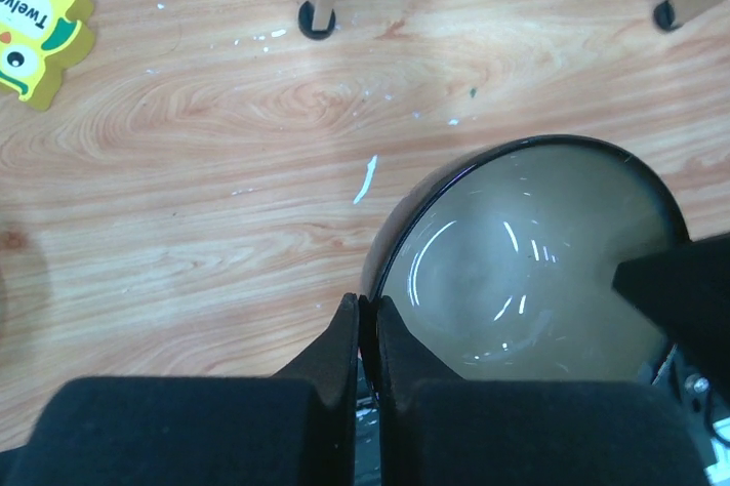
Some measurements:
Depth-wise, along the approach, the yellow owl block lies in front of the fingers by 15.0 centimetres.
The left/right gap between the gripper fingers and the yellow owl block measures 18.9 centimetres left.
